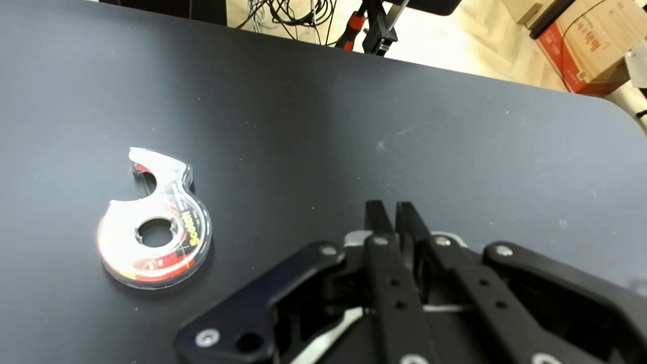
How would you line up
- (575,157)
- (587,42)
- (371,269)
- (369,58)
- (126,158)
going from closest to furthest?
1. (371,269)
2. (126,158)
3. (369,58)
4. (575,157)
5. (587,42)

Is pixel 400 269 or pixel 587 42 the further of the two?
pixel 587 42

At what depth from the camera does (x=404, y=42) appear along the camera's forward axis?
1775mm

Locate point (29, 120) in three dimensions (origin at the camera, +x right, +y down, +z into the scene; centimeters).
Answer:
(-20.1, -4.3, 25.2)

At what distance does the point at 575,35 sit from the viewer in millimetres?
2047

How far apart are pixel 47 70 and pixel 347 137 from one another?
23.7 cm

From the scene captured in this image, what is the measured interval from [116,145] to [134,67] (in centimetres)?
7.5

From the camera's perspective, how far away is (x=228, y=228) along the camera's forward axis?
0.263 meters

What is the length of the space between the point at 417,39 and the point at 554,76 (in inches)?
35.41

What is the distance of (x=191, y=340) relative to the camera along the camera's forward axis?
8.3 cm

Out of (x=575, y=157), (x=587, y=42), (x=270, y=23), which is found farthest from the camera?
(x=587, y=42)

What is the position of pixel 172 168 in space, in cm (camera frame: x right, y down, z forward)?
(-10.4, -1.0, 25.1)

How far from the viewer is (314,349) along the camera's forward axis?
11.3 centimetres

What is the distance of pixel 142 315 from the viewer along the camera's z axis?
0.221 meters

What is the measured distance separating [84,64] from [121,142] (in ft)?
0.246

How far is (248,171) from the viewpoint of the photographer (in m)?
0.289

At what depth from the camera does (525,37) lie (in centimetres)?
222.0

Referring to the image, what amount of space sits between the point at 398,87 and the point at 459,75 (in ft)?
0.320

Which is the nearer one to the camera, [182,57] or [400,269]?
[400,269]

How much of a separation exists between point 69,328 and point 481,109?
1.390ft

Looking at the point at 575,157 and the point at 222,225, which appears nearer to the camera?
the point at 222,225

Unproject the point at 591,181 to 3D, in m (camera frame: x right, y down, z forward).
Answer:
(0.308, -0.003, 0.431)

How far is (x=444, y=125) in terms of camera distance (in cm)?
39.1
